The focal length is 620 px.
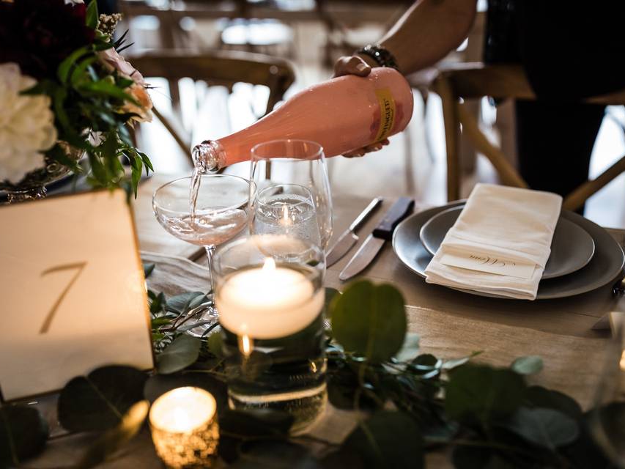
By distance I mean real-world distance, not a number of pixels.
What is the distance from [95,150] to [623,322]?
1.47 ft

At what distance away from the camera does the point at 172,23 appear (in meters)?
4.35

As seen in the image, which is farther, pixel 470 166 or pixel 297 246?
pixel 470 166

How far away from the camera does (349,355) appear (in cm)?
60

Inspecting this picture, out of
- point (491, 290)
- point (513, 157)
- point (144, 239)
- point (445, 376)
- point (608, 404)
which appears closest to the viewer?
point (608, 404)

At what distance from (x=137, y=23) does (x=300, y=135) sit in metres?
5.46

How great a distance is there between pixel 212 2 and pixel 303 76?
2.97ft

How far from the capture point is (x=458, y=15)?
1.25m

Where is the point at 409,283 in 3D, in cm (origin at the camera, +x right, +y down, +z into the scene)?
(13, 7, 82)

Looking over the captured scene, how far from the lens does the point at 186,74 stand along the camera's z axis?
1668 millimetres

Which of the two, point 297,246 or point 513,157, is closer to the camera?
point 297,246

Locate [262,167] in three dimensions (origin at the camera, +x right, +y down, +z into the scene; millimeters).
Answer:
(-56, -75, 692)

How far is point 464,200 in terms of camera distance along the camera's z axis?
1.01m

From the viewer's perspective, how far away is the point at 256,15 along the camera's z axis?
433 cm

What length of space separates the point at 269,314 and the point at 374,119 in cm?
49

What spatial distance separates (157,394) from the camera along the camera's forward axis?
0.57m

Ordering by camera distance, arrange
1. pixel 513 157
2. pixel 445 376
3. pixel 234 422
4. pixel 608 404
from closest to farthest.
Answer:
pixel 608 404
pixel 234 422
pixel 445 376
pixel 513 157

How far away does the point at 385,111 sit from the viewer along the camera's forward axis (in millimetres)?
918

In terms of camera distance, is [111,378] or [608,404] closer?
[608,404]

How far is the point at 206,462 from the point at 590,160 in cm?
148

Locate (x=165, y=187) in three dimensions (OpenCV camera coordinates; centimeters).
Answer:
(-19, -6, 79)

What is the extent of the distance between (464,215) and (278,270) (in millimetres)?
436

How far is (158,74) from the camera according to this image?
169 cm
